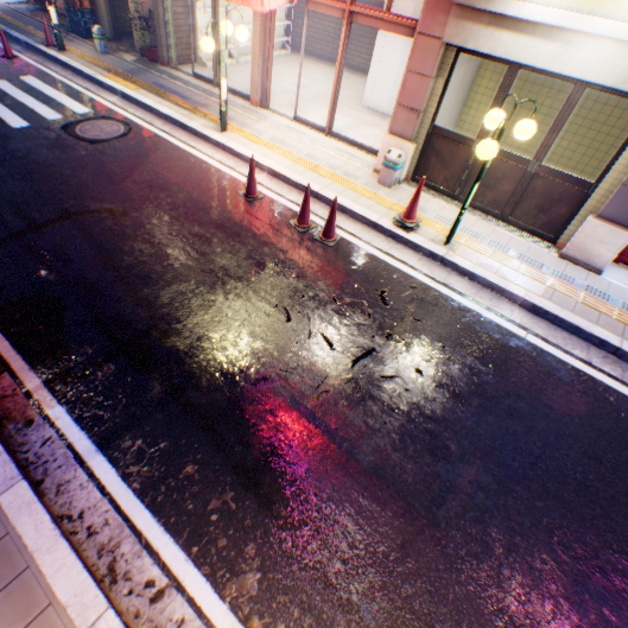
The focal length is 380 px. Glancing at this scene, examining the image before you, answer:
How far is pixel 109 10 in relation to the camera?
12.3 metres

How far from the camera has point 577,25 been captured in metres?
5.33

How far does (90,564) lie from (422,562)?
2.91 metres

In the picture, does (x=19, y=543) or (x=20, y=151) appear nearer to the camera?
(x=19, y=543)

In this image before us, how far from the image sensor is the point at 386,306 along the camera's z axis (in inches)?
233

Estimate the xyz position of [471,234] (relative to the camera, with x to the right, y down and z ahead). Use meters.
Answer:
(2.95, -1.52, 7.29)

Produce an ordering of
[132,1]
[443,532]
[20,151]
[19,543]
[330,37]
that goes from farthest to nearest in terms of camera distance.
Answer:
[330,37]
[132,1]
[20,151]
[443,532]
[19,543]

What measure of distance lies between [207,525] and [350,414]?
190cm

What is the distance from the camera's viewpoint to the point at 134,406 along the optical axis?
13.7 feet

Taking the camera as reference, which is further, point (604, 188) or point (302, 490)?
point (604, 188)

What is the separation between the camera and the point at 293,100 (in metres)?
11.0

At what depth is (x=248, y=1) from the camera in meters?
7.45

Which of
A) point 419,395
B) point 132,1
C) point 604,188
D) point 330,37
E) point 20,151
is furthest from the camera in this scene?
point 330,37

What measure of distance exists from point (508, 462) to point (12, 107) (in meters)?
12.5

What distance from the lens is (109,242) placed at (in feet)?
19.4

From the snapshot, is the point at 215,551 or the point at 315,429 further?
the point at 315,429

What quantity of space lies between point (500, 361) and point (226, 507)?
4070mm

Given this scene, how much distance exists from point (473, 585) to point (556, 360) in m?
3.40

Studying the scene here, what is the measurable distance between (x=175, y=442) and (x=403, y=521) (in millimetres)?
2434

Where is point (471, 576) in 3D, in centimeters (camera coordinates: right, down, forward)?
(142, 237, 367)

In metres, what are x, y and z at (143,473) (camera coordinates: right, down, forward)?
(-1.71, 1.57, 3.75)

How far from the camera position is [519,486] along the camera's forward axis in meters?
4.33

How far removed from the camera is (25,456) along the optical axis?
11.9 ft
